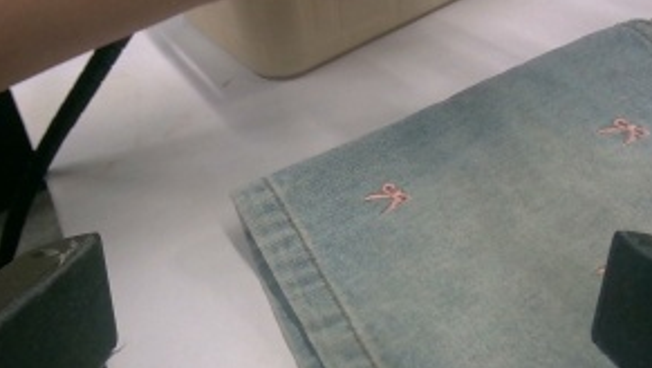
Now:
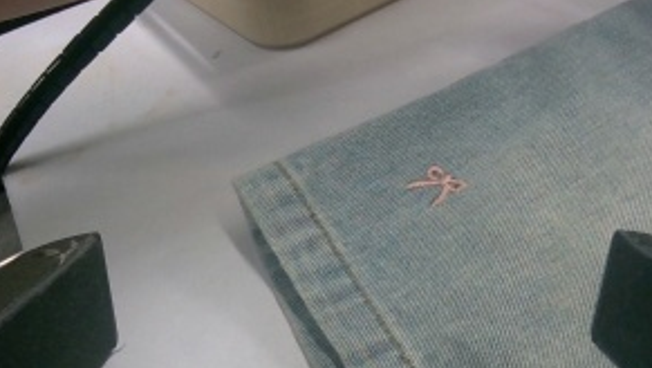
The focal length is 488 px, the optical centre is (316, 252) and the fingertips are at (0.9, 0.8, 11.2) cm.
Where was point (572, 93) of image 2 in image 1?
[501, 125]
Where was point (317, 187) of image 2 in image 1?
[294, 198]
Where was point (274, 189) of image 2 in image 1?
[261, 199]
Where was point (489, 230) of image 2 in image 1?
[423, 232]
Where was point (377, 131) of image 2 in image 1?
[344, 154]
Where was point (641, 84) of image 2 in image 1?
[559, 118]
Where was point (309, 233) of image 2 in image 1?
[286, 233]
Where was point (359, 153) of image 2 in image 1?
[329, 171]
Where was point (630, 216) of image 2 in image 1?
[535, 224]
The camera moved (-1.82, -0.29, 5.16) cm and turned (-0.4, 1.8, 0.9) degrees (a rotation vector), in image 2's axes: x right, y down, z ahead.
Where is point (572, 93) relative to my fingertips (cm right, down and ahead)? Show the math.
Match in image 1: (501, 125)
Lens distortion: small
Corrected for the turn = (501, 125) rotated by (0.4, -1.8, -0.9) degrees = (482, 120)
Shift in x = 482 − 572 = -90 px
Pixels from centre = 482 − 316 = 166 px
Depth = (focal length × move right − pixels from centre × move ahead) ÷ shift = (488 × (-1.82) − 166 × 5.16) ÷ (-90) = (-888.16 − 856.56) ÷ (-90) = -1744.72 ÷ (-90) = 19.4 cm
Right of the camera = (x − centre x) × depth ÷ focal length = (572 − 316) × 19.4 ÷ 488 = 10.2 cm
Down from the camera = (y − centre y) × depth ÷ focal length = (93 − 252) × 19.4 ÷ 488 = -6.3 cm
From the fingertips = (right, down, depth) − fingertips = (10.2, -6.3, 19.4) − (0.9, 0.8, 11.2) = (9.3, -7.1, 8.2) cm
Between the fingers? no
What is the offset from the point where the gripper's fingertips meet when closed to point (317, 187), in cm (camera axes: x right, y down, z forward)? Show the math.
Match in image 1: (294, 198)
Lens distortion: small
Corrected for the turn = (294, 198) rotated by (0.4, -1.8, -0.9) degrees = (278, 195)
Shift in x = 278 − 317 = -39 px
Pixels from centre = 278 − 316 = -38 px
Depth = (focal length × move right − pixels from centre × move ahead) ÷ shift = (488 × (-1.82) − (-38) × 5.16) ÷ (-39) = (-888.16 − (-196.08)) ÷ (-39) = -692.08 ÷ (-39) = 17.7 cm
Right of the camera = (x − centre x) × depth ÷ focal length = (317 − 316) × 17.7 ÷ 488 = 0.0 cm
Down from the camera = (y − centre y) × depth ÷ focal length = (187 − 252) × 17.7 ÷ 488 = -2.4 cm
From the fingertips = (right, down, depth) − fingertips = (0.0, -2.4, 17.7) − (0.9, 0.8, 11.2) = (-0.9, -3.2, 6.5) cm
Between the fingers? no
